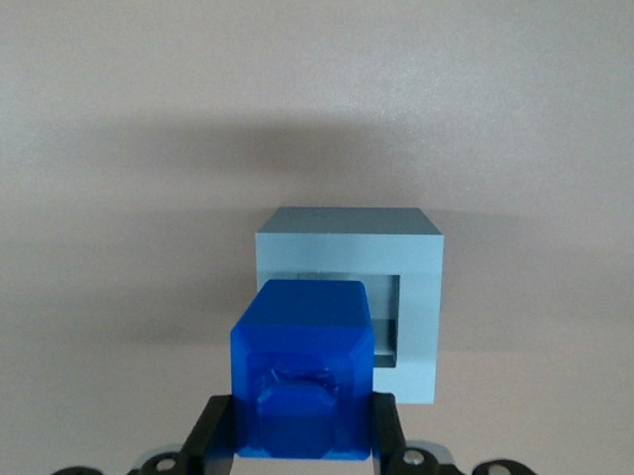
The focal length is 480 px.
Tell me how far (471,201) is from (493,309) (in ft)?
0.246

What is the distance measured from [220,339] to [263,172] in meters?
0.119

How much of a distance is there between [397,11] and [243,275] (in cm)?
18.9

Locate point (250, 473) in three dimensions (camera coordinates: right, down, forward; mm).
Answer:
(-49, 174, 346)

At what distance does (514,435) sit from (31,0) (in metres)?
0.423

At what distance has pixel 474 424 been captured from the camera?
0.328 metres

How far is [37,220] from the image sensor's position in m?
0.317

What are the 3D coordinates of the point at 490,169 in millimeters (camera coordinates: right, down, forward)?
(109, -42, 293)

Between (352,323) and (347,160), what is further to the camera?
(347,160)

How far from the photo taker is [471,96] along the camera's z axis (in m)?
0.285

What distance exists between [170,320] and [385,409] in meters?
0.230

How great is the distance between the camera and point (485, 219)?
299mm

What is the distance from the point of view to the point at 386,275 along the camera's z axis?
238 millimetres

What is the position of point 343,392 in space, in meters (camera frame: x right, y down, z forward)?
(0.009, 0.050, 0.151)

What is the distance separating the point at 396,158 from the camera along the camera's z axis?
0.967 feet

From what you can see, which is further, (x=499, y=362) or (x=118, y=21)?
(x=499, y=362)

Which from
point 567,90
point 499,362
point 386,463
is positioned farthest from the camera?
point 499,362

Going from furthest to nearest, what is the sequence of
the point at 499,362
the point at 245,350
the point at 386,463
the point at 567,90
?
the point at 499,362 > the point at 567,90 > the point at 245,350 > the point at 386,463

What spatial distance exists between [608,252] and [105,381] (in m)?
0.354

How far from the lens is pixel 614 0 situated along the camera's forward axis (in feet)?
0.883

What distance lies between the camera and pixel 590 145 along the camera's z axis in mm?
286

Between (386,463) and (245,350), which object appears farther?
(245,350)

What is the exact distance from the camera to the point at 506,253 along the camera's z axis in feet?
0.992
